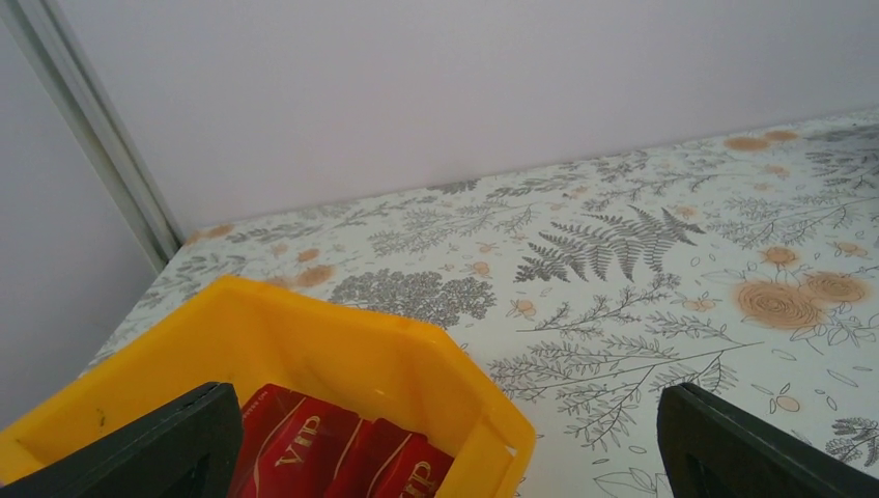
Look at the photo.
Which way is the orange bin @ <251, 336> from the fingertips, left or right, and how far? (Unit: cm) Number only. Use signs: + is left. +11.0
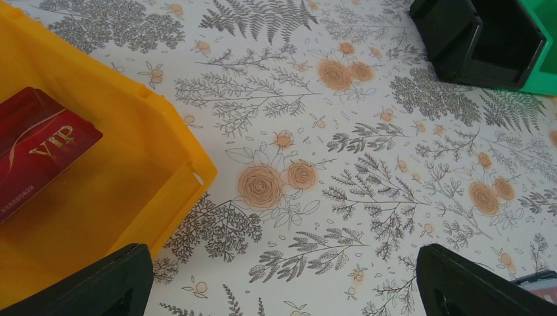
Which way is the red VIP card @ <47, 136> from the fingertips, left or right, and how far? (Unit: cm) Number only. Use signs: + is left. +16.5
